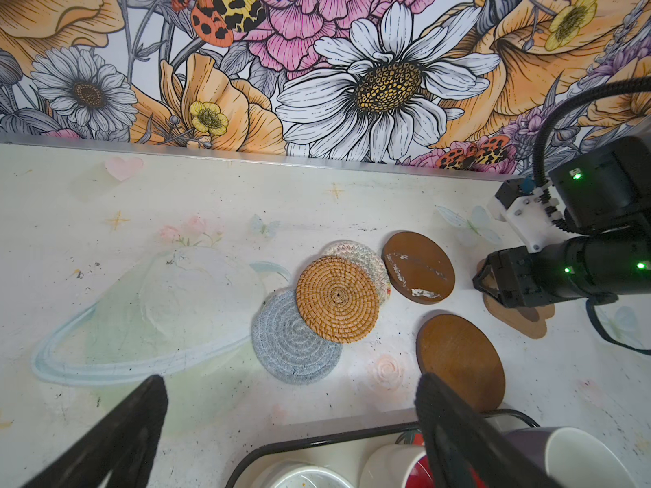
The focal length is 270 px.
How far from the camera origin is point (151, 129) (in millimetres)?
421

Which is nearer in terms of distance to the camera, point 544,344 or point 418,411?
point 418,411

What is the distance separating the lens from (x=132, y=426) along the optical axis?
0.232 feet

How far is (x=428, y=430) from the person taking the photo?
0.095 metres

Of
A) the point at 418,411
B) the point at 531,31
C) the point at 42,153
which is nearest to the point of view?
the point at 418,411

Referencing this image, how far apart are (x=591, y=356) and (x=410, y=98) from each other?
1.460 ft

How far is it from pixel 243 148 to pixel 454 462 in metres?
0.495

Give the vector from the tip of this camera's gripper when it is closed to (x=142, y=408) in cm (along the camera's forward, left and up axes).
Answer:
(-1.9, 4.2, 0.3)

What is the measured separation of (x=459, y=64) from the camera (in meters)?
0.439

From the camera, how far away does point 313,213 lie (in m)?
0.437

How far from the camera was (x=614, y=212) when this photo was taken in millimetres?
269

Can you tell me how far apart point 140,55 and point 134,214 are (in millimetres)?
202

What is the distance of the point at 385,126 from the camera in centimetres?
50.6

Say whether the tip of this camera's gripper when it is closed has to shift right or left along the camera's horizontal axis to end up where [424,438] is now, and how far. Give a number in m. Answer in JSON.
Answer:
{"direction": "right", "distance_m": 0.045}

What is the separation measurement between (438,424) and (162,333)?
293mm

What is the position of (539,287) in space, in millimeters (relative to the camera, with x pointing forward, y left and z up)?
(353, -245, -47)

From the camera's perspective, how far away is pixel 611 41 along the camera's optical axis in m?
0.464

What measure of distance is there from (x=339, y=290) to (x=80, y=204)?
363 mm

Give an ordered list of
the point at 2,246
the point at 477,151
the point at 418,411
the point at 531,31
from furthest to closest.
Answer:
1. the point at 477,151
2. the point at 531,31
3. the point at 2,246
4. the point at 418,411

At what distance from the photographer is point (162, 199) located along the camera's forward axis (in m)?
0.370

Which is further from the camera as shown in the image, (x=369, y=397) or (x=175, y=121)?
(x=175, y=121)

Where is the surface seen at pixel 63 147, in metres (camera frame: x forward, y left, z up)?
(0.372, 0.403, 0.139)

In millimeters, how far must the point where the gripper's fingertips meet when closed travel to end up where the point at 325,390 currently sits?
239

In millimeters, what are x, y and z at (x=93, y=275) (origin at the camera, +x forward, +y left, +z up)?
(292, 273, -35)

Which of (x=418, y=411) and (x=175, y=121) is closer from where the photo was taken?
(x=418, y=411)

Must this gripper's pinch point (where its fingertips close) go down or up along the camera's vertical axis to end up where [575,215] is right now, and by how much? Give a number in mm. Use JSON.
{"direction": "up", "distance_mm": 74}

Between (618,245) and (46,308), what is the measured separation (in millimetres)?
566
